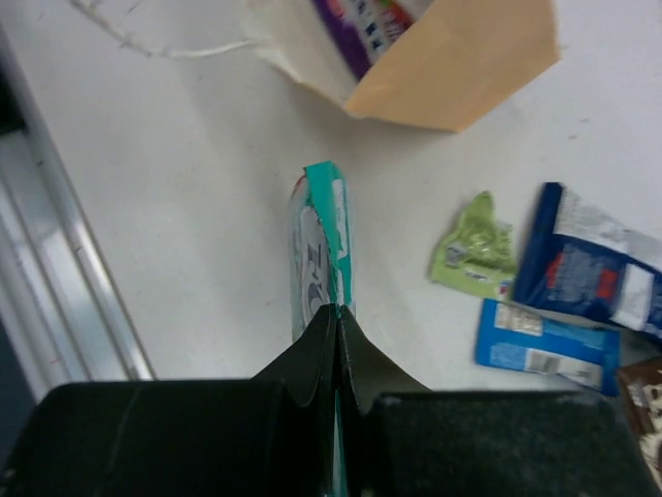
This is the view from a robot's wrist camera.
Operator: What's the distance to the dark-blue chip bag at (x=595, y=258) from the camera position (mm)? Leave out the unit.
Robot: 375
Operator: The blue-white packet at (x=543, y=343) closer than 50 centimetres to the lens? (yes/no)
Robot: Yes
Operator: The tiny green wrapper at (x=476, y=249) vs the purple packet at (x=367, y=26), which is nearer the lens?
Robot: purple packet
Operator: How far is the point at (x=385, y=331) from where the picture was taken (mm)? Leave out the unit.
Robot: 382
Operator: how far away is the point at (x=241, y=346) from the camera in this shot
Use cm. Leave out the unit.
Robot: 36.3
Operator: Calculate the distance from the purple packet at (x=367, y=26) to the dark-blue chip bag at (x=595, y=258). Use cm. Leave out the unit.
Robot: 29.0
